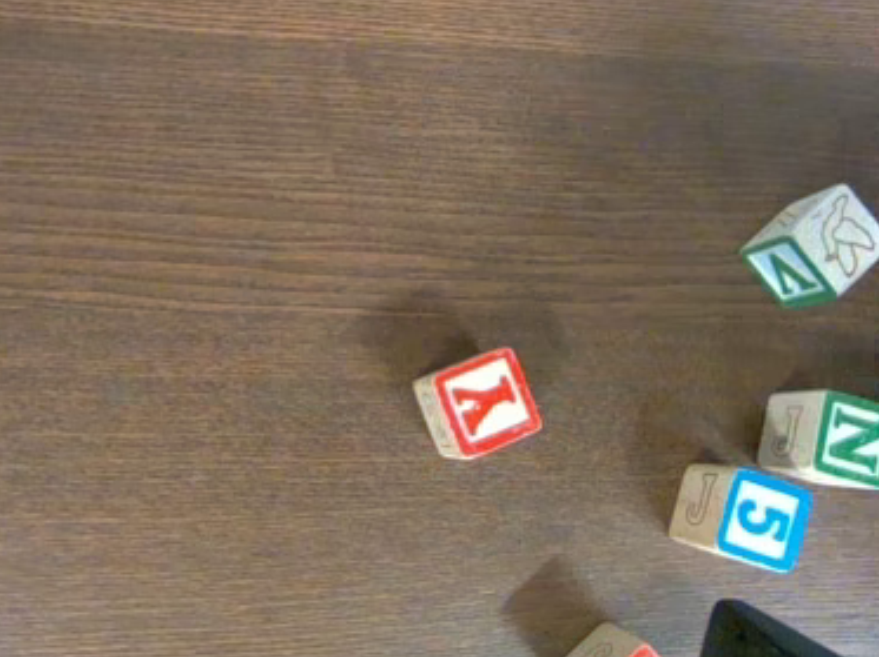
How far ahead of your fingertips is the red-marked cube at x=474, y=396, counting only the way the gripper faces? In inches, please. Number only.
6.0
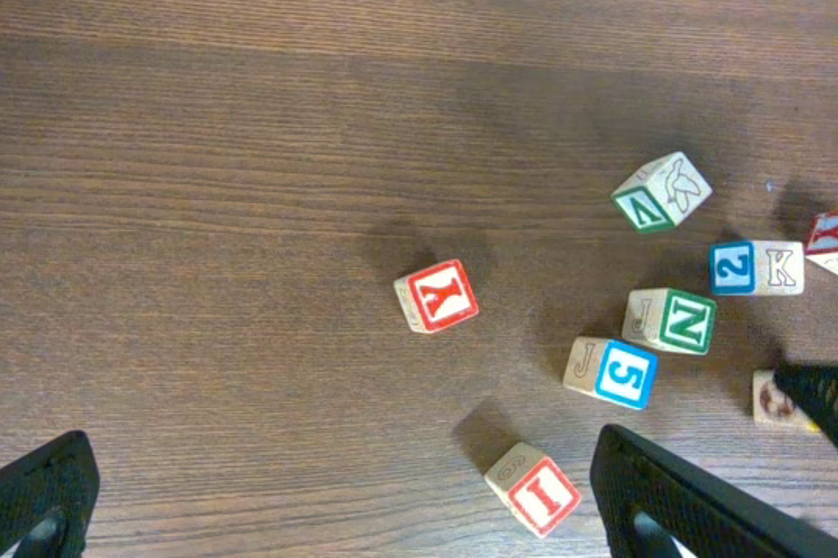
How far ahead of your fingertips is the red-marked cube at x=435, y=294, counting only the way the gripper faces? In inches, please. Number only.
6.0
